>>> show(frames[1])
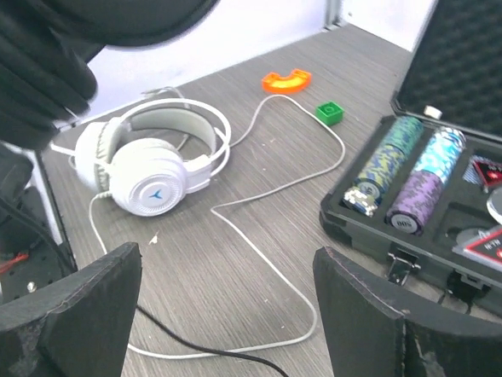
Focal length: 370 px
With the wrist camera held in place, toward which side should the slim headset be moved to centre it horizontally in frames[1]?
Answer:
Right
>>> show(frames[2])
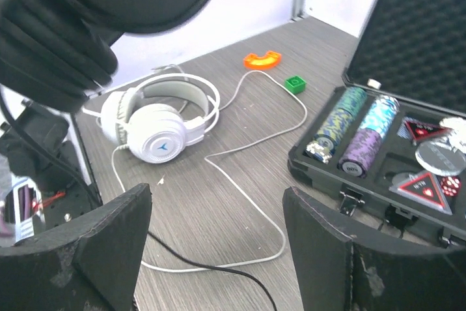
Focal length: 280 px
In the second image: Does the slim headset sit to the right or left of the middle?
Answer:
Left
